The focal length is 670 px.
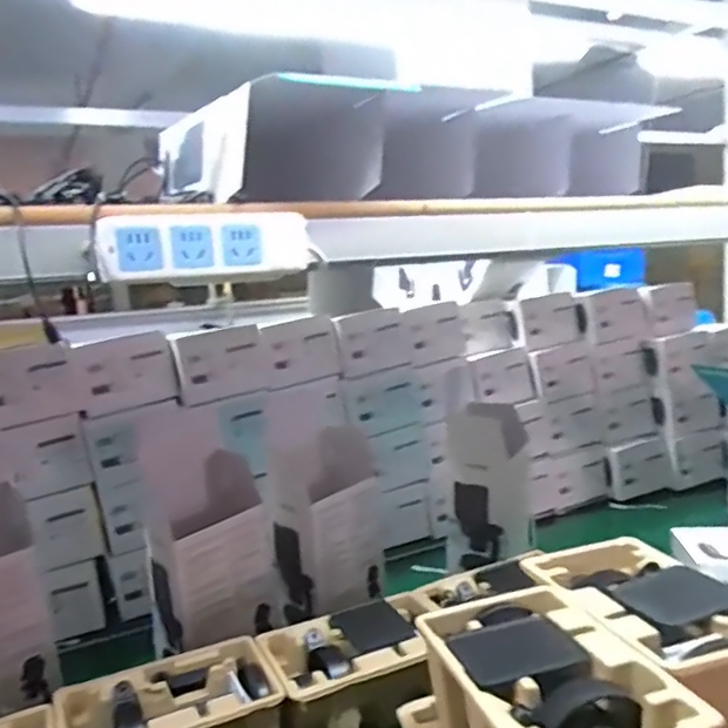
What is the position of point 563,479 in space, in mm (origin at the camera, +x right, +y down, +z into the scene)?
(428, 249, 1445)

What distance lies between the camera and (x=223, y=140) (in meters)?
0.66

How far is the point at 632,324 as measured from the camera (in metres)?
1.51

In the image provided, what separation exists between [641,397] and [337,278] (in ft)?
2.51

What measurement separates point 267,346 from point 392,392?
0.27 metres

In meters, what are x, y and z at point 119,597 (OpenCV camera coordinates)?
(-0.396, 0.377, 1.085)

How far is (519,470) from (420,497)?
0.885ft

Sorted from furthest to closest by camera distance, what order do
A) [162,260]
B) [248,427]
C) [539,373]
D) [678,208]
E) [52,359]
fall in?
[539,373]
[248,427]
[52,359]
[678,208]
[162,260]

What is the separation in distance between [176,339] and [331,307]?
0.32 metres

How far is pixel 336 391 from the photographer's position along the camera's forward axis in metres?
1.24

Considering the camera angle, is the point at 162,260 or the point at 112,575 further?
the point at 112,575

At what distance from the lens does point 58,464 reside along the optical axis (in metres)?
1.03

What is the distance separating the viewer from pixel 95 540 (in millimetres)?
1064

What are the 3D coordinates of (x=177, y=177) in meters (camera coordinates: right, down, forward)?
(-0.210, -0.210, 0.759)

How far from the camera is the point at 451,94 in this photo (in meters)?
0.76

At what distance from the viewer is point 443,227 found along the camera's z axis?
690 millimetres

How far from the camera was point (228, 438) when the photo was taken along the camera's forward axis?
3.737 feet

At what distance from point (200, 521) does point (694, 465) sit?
1.15 meters

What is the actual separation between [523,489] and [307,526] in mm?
378

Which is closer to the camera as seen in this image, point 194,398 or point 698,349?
point 194,398

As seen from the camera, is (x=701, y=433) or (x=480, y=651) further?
(x=701, y=433)

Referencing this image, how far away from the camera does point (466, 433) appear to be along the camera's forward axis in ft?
3.75

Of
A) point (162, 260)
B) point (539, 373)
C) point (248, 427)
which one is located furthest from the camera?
point (539, 373)
